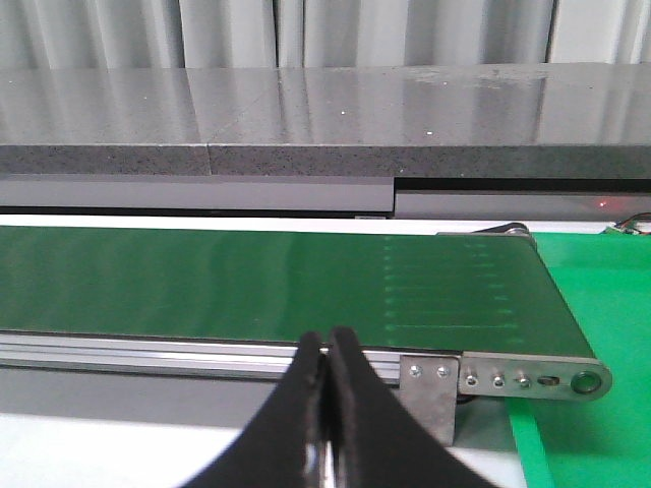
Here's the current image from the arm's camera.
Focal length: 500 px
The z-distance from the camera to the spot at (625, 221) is 57.9 centimetres.
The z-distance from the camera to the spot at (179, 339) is 31.0 centimetres.
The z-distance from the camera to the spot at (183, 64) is 119.8 centimetres.
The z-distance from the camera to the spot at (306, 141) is 59.2 centimetres.
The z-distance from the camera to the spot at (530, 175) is 56.6 centimetres.
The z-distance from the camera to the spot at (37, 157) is 61.9 centimetres.
